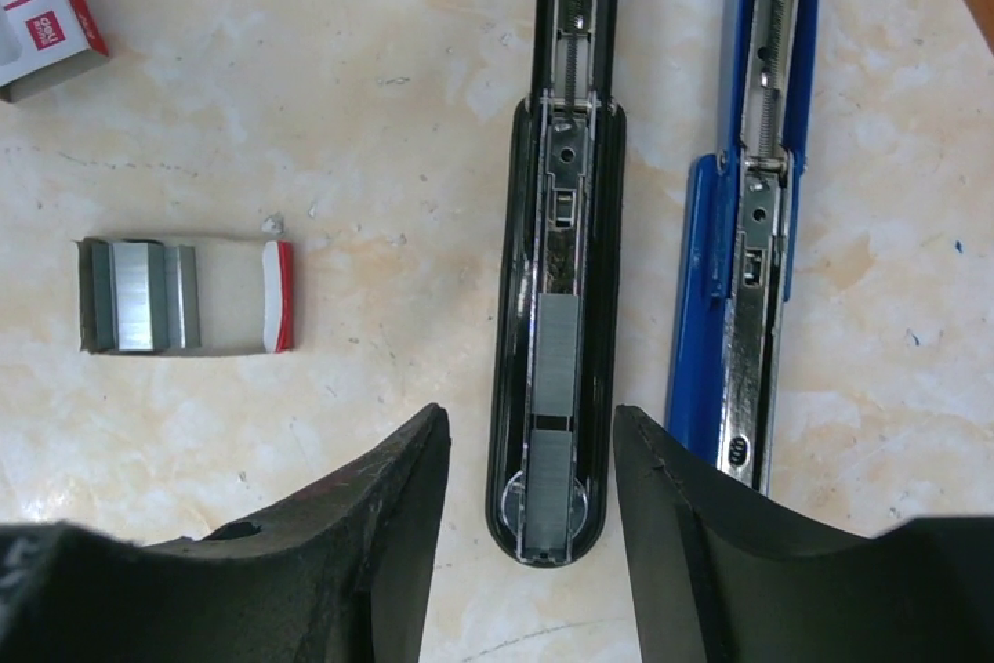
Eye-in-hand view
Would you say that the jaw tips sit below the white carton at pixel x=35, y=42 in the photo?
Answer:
yes
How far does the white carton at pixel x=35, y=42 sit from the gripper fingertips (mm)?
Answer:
205
